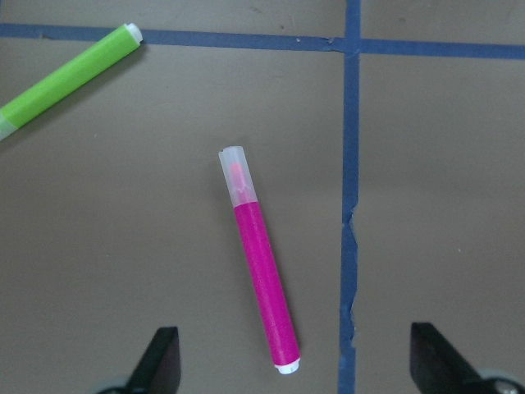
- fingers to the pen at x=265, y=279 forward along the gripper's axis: 6 centimeters
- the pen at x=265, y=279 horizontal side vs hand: left
